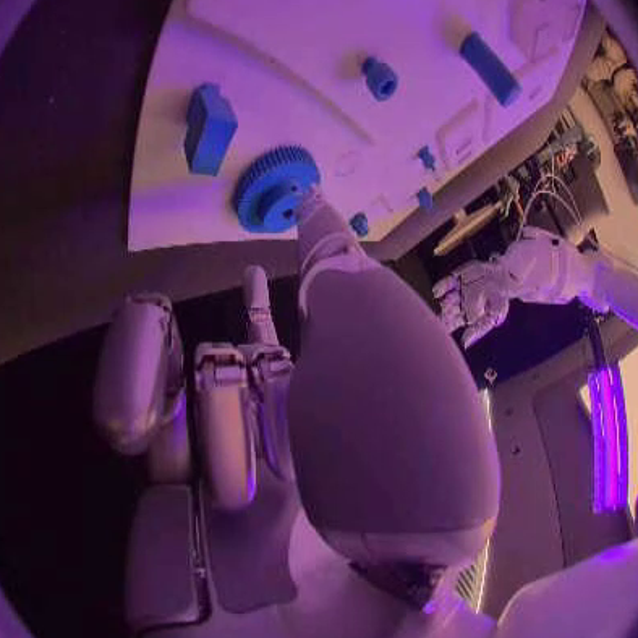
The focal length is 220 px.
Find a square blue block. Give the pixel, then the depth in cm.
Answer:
[206,127], 5.8 cm

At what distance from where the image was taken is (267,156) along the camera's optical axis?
0.110m

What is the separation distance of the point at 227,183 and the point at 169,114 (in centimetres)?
5.4

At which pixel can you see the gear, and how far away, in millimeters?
(274, 188), 118 millimeters

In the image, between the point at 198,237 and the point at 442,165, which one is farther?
the point at 442,165

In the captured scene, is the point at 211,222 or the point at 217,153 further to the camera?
the point at 211,222

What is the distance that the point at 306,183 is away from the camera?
129 millimetres

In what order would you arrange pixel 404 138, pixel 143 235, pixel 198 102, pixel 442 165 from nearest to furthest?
pixel 198 102
pixel 143 235
pixel 404 138
pixel 442 165

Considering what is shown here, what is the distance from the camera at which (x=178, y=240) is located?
0.419ft

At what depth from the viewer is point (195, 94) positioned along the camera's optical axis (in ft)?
0.201

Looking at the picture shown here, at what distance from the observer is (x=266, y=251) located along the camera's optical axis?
0.734 feet

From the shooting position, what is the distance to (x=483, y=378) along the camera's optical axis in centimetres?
234.1

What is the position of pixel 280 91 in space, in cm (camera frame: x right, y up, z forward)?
(-1.7, 8.7, 8.2)

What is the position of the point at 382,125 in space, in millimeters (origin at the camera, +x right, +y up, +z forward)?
(48, 115, 134)

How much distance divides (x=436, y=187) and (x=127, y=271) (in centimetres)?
40.0

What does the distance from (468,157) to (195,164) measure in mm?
339

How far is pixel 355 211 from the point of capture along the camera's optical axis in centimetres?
24.2

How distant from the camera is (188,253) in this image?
149 mm
